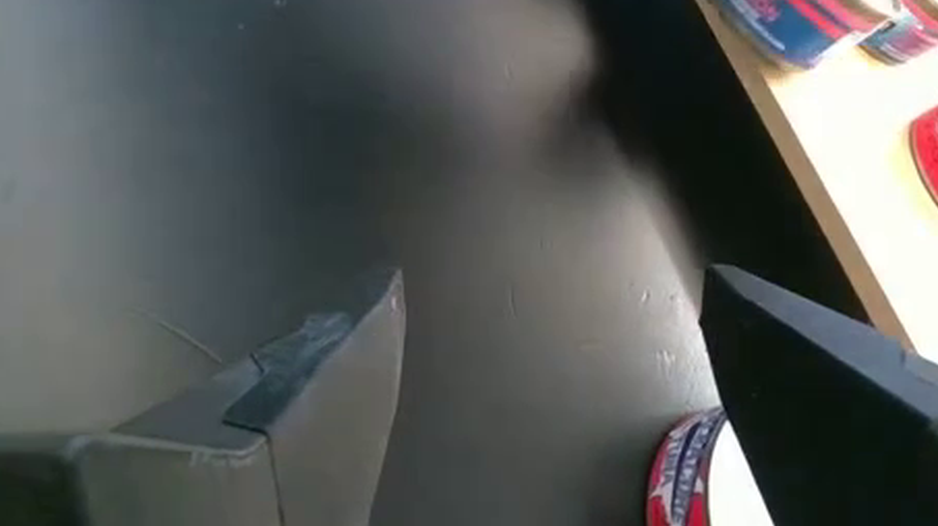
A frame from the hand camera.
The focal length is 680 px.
how far in front of the tool tip is the red-sided can at column 684, row 479, along the approach
Measure in metres. 0.072
Can you see if the red-sided can at column 684, row 479 is left of the fingertips? Reply YES or NO. NO
